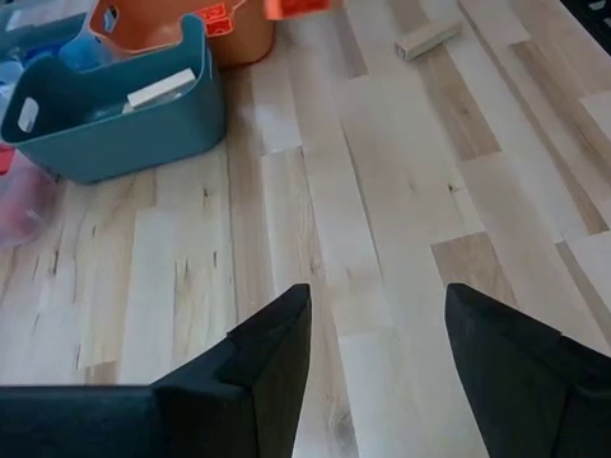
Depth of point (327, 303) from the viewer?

324 mm

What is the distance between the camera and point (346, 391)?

286 mm

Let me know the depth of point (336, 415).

279 mm

